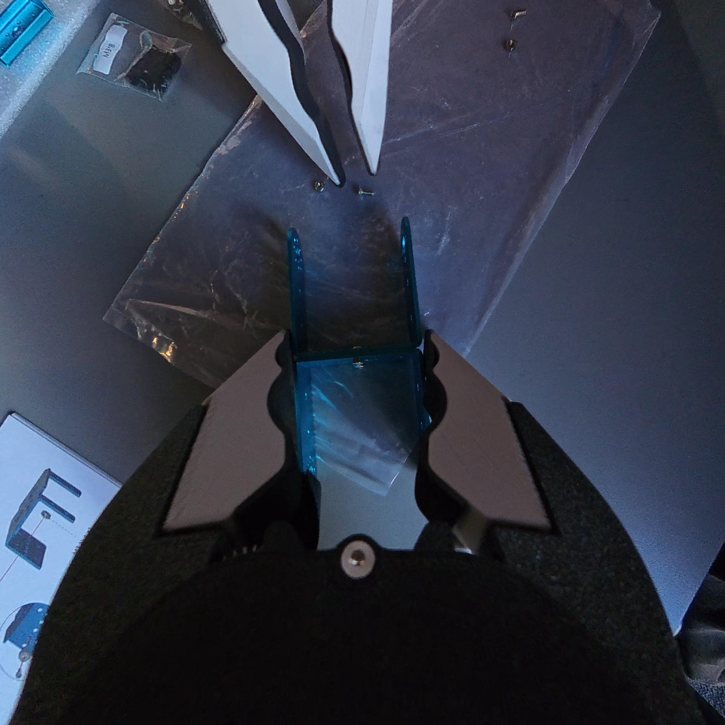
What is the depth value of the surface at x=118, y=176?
~17.3 centimetres.
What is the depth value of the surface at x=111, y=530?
~5.9 centimetres.
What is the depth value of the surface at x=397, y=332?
~15.5 centimetres.
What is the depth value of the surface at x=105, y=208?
~17.1 centimetres.
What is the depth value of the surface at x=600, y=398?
~14.8 centimetres.
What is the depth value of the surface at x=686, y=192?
~15.7 centimetres.
